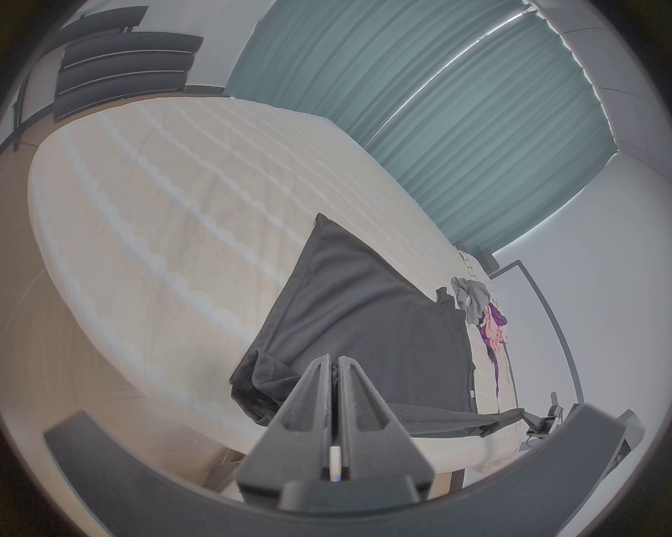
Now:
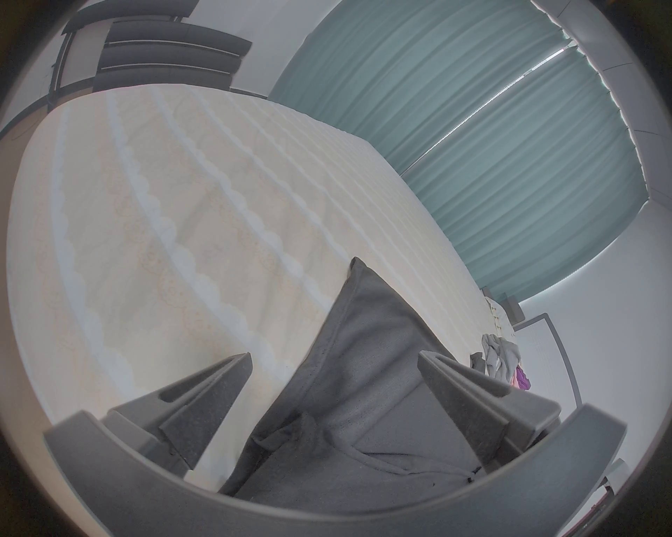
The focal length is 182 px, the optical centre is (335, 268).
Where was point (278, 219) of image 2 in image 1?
[261, 193]
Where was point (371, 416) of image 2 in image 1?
[342, 311]
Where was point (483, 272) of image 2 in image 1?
[455, 229]
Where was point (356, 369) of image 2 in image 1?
[327, 280]
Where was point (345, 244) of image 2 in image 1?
[311, 205]
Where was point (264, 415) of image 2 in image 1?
[270, 302]
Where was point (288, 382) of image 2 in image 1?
[282, 284]
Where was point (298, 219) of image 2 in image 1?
[274, 191]
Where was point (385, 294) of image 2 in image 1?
[345, 236]
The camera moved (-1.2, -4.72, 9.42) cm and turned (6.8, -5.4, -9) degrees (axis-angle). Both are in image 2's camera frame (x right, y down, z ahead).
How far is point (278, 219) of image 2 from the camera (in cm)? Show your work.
In image 1: (261, 193)
Lens distortion: too large to triangulate
Depth by eye ≈ 19.1 cm
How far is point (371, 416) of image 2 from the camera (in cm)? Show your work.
In image 1: (342, 311)
Lens distortion: too large to triangulate
Depth by eye ≈ 13.7 cm
